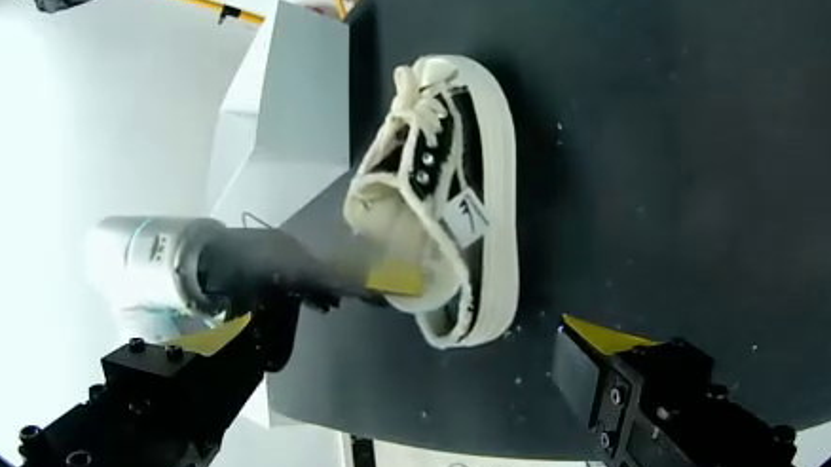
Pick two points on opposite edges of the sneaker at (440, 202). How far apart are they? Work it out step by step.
Real span ≈ 14.0 cm
Edges: (344, 205), (514, 201)
Span in pixels = √((514 - 344)² + (205 - 201)²) = 170 px
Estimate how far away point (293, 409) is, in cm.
59.4
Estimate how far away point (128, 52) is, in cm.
149.7
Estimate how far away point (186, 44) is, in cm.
170.1
